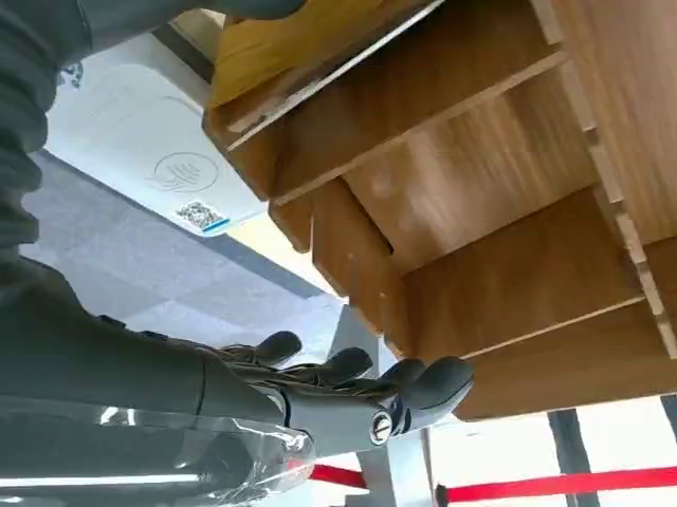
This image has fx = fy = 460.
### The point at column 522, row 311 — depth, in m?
0.181 m

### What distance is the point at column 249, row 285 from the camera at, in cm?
204.8 cm

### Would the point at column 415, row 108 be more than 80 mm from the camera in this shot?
yes

